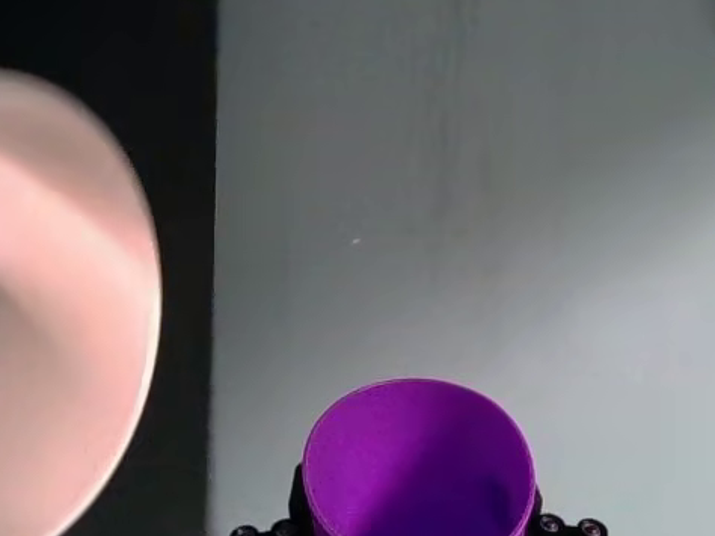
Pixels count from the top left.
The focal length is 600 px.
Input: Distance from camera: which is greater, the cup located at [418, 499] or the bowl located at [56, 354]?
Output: bowl
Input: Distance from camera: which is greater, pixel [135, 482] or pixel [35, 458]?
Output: pixel [135, 482]
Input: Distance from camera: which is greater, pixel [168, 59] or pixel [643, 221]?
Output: pixel [643, 221]
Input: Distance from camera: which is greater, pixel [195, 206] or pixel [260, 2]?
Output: pixel [260, 2]
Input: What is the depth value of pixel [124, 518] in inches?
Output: 13.7
